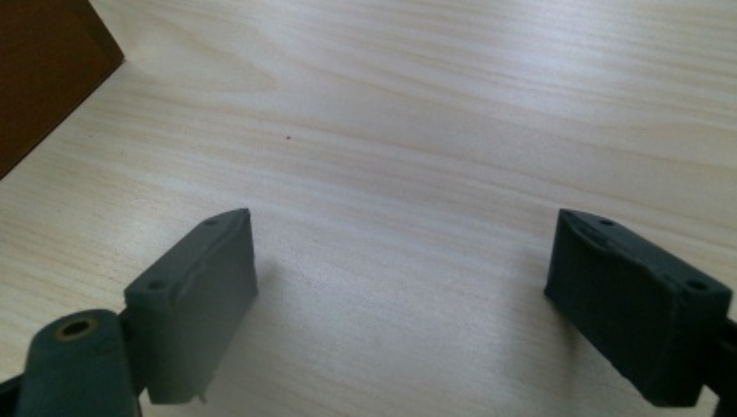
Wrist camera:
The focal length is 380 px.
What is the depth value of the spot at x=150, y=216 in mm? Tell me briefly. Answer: Estimated at 114 mm.
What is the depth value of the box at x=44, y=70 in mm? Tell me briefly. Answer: Estimated at 123 mm.
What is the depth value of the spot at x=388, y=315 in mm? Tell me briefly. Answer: Estimated at 100 mm.
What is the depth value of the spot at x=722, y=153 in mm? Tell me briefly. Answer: Estimated at 124 mm.
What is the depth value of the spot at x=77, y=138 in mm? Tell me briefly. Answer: Estimated at 129 mm.
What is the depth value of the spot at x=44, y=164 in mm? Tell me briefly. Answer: Estimated at 123 mm.
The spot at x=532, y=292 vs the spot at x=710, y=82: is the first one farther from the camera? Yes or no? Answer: No
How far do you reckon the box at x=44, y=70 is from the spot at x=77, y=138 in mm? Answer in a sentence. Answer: It comes to 23 mm.
